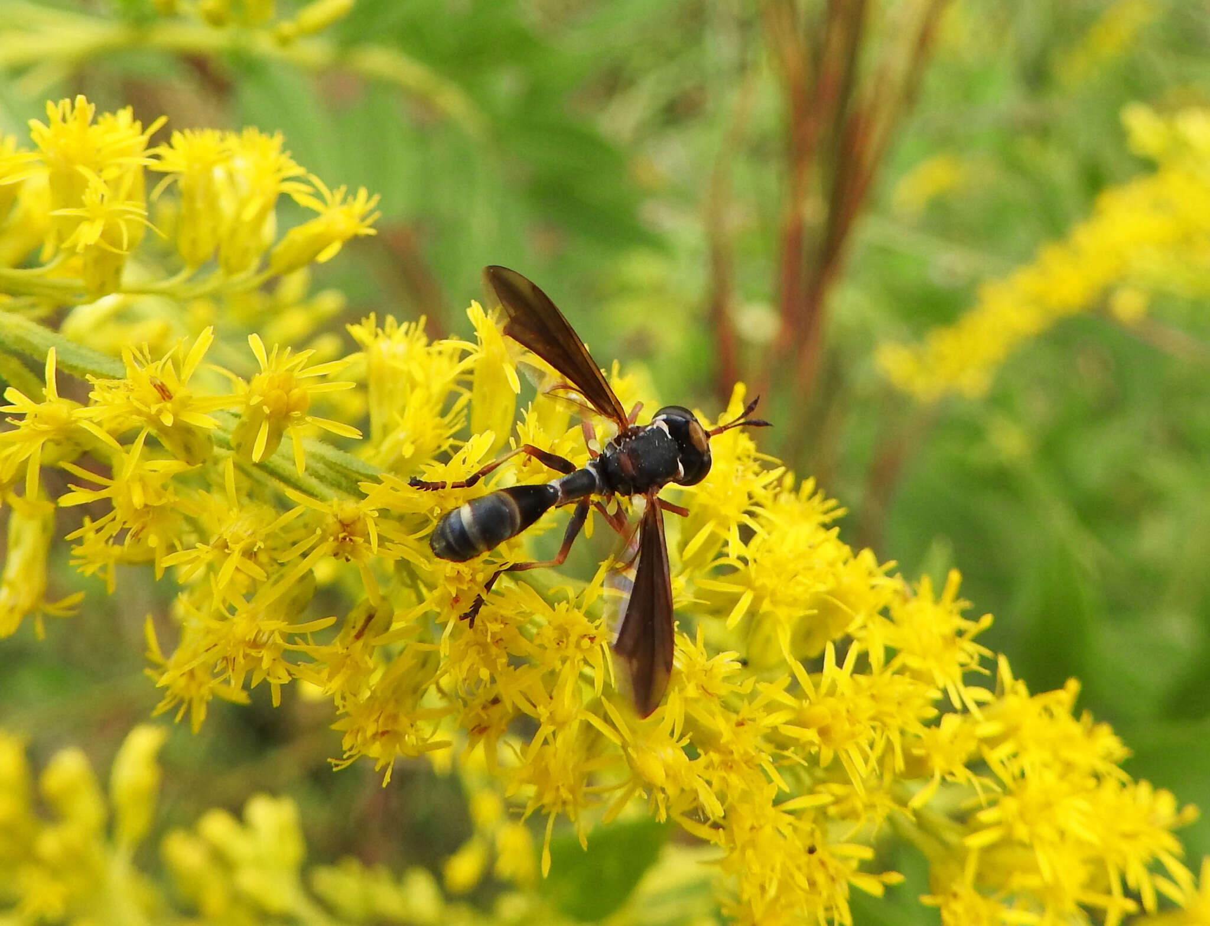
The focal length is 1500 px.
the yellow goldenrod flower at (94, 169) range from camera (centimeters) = 5.1
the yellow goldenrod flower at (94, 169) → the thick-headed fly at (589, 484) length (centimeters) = 2.1
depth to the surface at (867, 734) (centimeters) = 4.9
